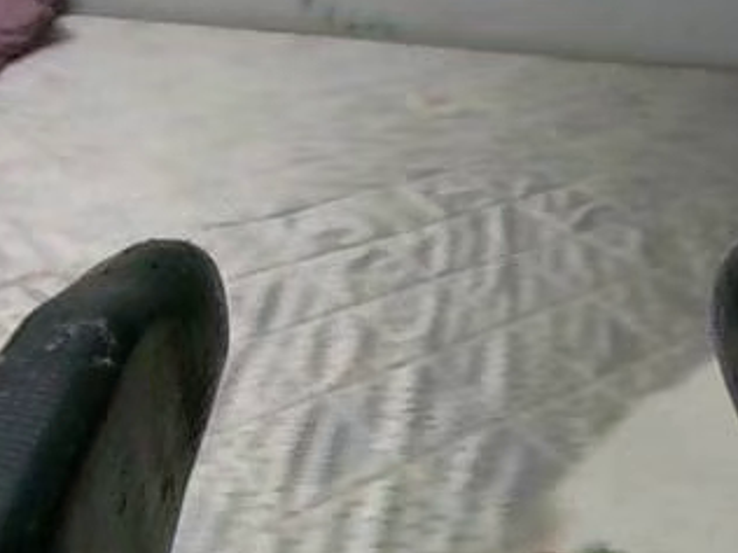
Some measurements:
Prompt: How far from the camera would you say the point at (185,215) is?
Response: Approx. 97.3 cm

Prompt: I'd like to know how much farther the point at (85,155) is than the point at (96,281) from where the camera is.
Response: Approx. 100.2 cm

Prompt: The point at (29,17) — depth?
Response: Approx. 137.7 cm

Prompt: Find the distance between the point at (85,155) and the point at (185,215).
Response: Approx. 19.3 cm

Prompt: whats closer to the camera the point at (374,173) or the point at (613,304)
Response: The point at (613,304)

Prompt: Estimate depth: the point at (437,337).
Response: Approx. 80.7 cm

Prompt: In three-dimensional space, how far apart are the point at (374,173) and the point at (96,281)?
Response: Approx. 99.1 cm

